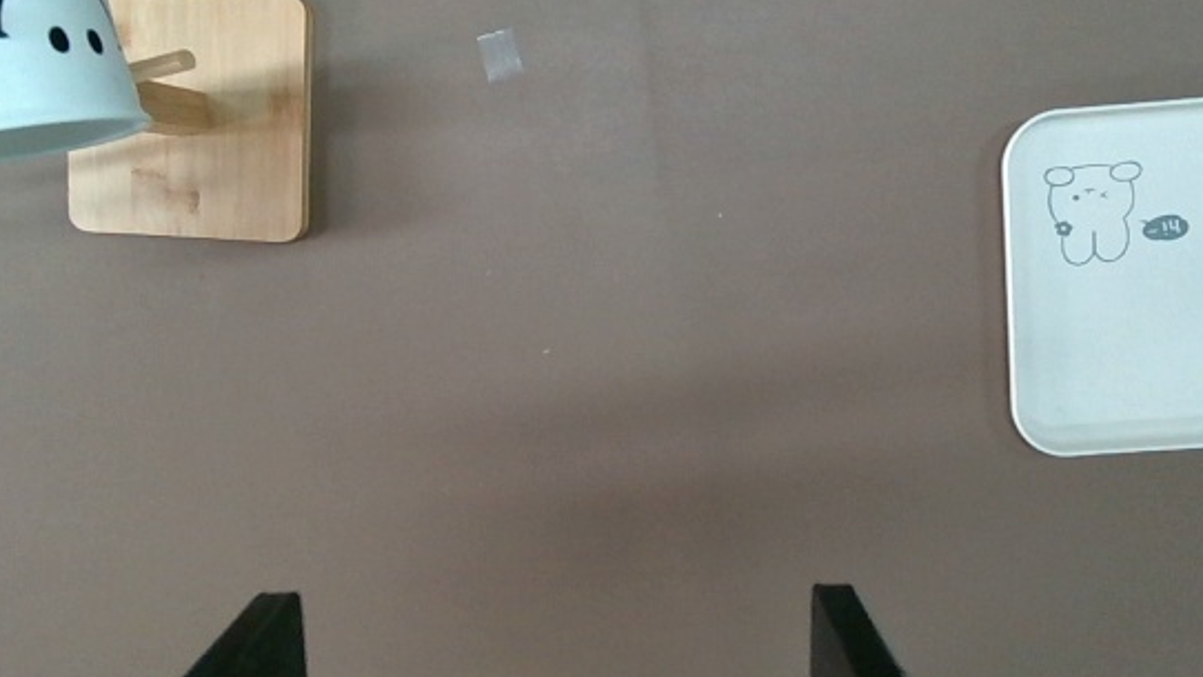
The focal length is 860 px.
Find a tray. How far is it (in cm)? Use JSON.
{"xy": [1159, 218], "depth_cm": 53.6}
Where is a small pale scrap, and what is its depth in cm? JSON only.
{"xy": [500, 45], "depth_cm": 55.4}
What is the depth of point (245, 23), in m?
0.553
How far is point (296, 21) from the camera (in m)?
0.552
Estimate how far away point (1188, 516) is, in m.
0.554
